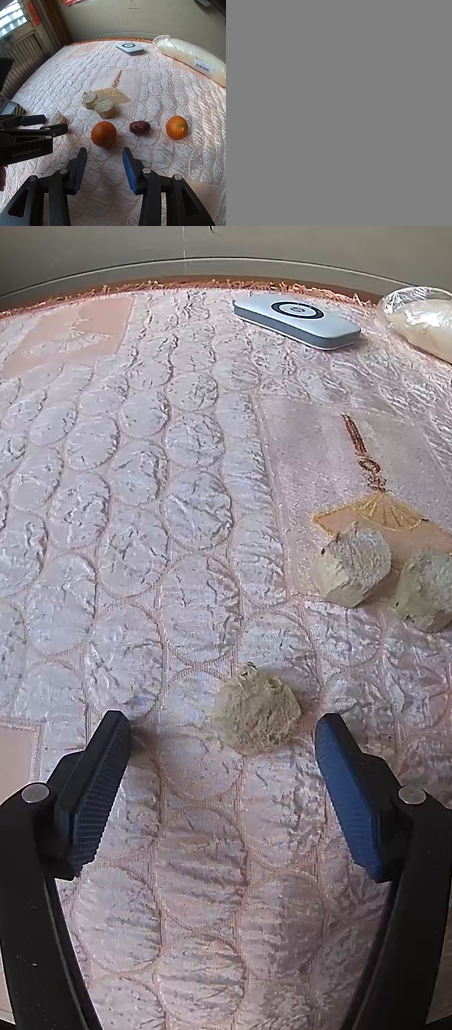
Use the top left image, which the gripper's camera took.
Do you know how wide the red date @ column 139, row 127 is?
approximately 18 mm
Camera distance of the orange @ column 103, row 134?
approximately 126 mm
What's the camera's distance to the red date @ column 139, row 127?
approximately 135 mm
